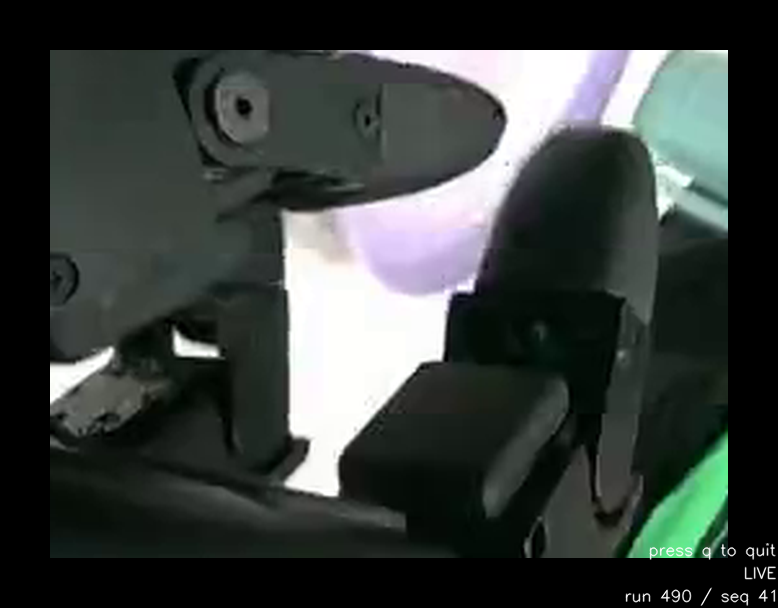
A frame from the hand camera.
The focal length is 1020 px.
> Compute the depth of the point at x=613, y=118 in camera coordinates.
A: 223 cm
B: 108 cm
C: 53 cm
C
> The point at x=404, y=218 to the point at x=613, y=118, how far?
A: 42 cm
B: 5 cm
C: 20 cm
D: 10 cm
C
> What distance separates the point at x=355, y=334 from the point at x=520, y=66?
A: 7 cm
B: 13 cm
B
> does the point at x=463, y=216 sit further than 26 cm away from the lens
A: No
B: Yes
B
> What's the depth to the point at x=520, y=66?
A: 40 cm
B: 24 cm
A
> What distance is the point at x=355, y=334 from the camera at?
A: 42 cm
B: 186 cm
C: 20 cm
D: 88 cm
A
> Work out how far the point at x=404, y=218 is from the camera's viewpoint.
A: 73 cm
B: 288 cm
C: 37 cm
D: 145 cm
C
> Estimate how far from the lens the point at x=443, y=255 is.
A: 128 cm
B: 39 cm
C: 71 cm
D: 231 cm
B
